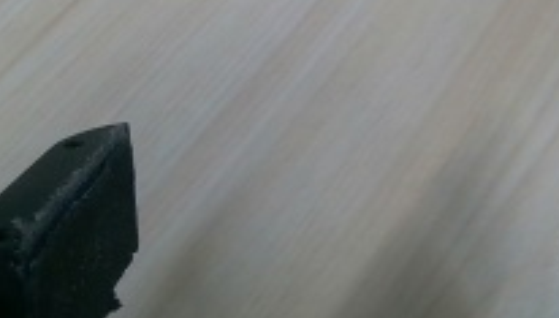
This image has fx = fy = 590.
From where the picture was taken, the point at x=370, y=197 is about 13 cm away.
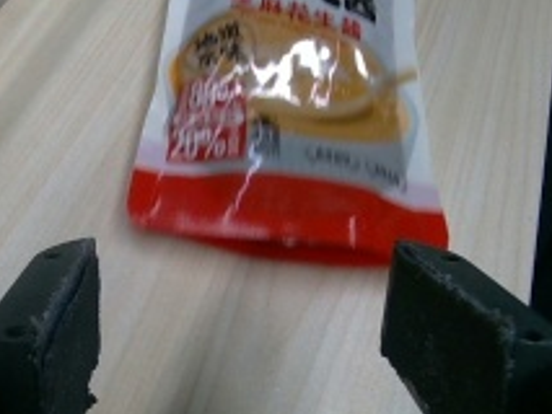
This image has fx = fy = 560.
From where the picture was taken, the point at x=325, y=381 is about 15 cm away.
